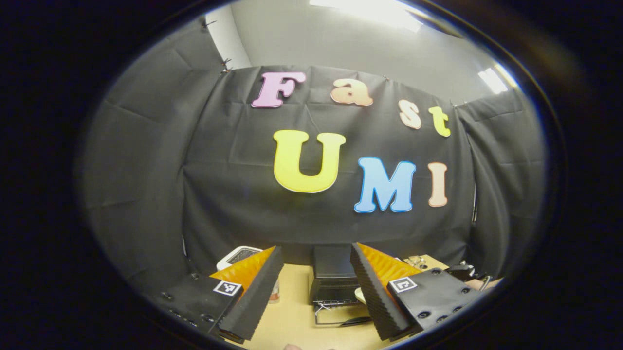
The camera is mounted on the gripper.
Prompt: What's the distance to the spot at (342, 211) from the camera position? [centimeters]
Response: about 72.9 cm

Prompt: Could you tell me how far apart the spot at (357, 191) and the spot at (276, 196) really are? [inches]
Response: about 15.5 in

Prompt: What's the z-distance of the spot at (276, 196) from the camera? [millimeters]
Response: about 715 mm

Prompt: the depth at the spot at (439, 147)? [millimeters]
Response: about 798 mm

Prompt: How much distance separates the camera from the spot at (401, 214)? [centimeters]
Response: about 73.3 cm

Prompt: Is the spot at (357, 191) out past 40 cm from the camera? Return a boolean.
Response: true

